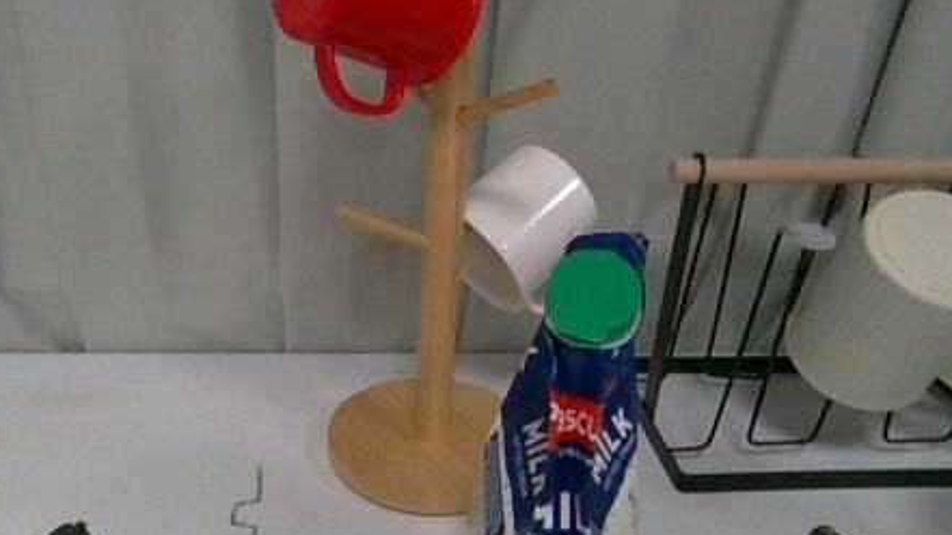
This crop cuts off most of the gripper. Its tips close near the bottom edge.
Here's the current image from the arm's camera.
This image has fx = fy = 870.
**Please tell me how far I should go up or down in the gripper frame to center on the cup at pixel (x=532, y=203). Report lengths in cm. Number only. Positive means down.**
9.1

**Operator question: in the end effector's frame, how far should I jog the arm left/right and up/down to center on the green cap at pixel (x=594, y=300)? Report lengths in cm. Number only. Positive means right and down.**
[6.9, 5.4]

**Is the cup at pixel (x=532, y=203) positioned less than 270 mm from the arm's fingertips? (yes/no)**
no

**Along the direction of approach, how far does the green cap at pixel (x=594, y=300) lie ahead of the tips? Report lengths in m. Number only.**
0.169

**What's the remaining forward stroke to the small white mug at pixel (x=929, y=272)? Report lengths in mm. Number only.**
292

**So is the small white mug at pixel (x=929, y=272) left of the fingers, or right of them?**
right

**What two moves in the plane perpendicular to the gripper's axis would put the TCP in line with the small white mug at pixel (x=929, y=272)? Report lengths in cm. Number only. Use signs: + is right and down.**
[26.5, 10.1]

